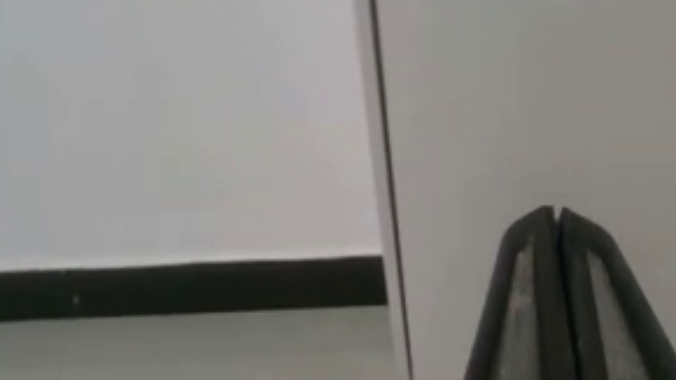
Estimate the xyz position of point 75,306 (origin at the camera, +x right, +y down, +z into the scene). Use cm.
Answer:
(-22.8, 10.6, 73.9)

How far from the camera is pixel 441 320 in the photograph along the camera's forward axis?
451mm

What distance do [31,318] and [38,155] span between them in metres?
0.170

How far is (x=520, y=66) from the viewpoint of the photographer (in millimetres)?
358

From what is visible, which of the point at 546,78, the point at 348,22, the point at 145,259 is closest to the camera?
the point at 546,78

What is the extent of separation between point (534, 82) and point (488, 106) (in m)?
0.025

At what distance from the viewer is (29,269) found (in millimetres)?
732

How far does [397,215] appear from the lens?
41.2 cm

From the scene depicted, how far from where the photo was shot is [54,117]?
0.651m

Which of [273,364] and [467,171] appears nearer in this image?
[467,171]

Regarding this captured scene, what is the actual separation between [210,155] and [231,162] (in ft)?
0.055

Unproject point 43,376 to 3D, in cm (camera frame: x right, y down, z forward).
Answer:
(-24.7, 16.1, 70.7)

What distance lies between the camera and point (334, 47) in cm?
59.3

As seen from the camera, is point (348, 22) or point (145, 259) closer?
point (348, 22)

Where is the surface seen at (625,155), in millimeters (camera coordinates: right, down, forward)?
(148, -19, 383)

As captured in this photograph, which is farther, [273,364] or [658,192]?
[273,364]

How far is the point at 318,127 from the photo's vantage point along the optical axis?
24.79 inches

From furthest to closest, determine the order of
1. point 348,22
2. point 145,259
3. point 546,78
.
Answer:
1. point 145,259
2. point 348,22
3. point 546,78

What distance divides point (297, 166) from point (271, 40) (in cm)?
10.6

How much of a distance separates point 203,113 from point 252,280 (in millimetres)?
160

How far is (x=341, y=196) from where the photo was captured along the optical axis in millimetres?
664

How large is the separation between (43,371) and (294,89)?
33.4cm

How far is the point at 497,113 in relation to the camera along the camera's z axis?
0.372 metres
